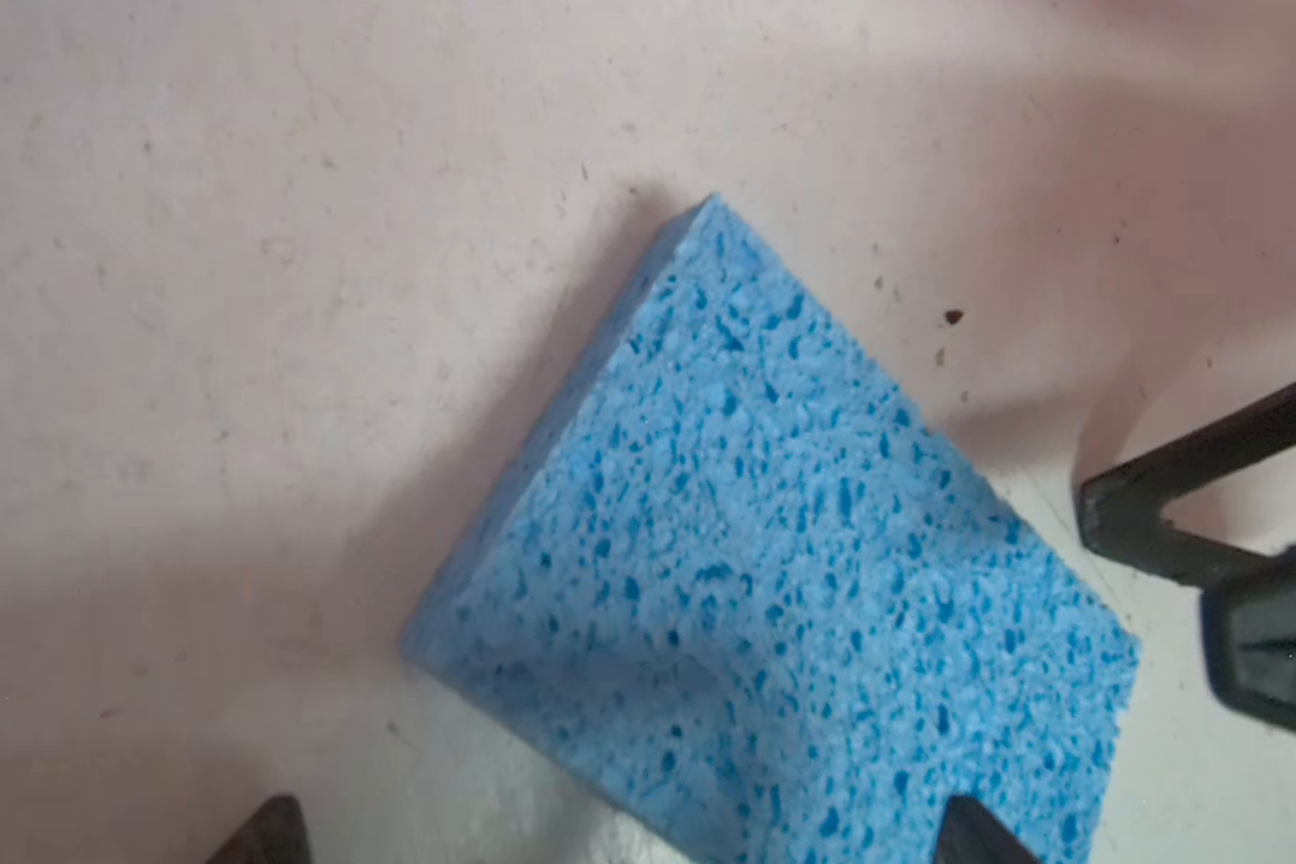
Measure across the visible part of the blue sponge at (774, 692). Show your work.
Real size ≈ 7.6 cm
Edges: (668, 839), (951, 448)
Apparent size = √((951 − 668)² + (839 − 448)²) = 483 px
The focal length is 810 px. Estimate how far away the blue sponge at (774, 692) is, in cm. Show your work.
Distance from the camera = focal length × real size / apparent size = 810 × 7.6 / 483 = 12.7 cm
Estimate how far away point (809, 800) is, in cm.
11.6
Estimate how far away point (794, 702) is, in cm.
11.7
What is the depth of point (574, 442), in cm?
10.7
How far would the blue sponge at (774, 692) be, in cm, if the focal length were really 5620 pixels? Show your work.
Distance from the camera = focal length × real size / apparent size = 5620 × 7.6 / 483 = 88.4 cm
